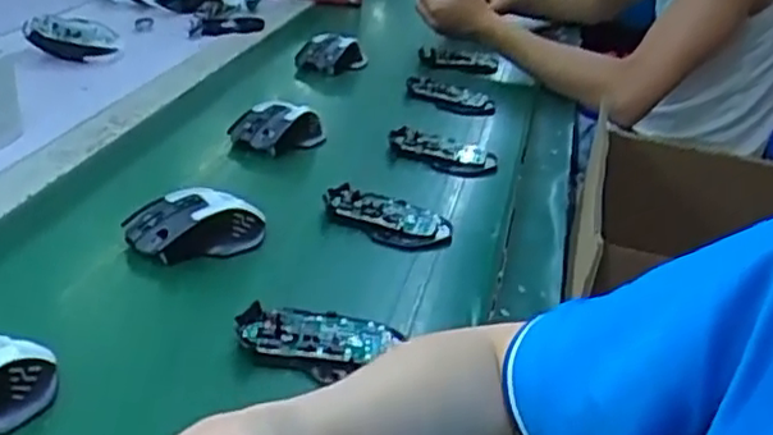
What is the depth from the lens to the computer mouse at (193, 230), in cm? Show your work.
Edge pixels: (124, 236), (266, 217)
Real size parallel to the image plane ≈ 11.6 cm
Size in the image = √((266 − 124)² + (236 − 217)²) = 143 px
Focal length ≈ 810 px
Distance from the camera = focal length × real size ÷ size in the image = 810 × 11.6 ÷ 143 = 65.7 cm
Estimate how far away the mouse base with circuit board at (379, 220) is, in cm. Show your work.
Edge pixels: (322, 197), (452, 238)
Real size parallel to the image plane ≈ 11.8 cm
Size in the image = √((452 − 322)² + (238 − 197)²) = 136 px
Distance from the camera = focal length × real size ÷ size in the image = 810 × 11.8 ÷ 136 = 70.3 cm
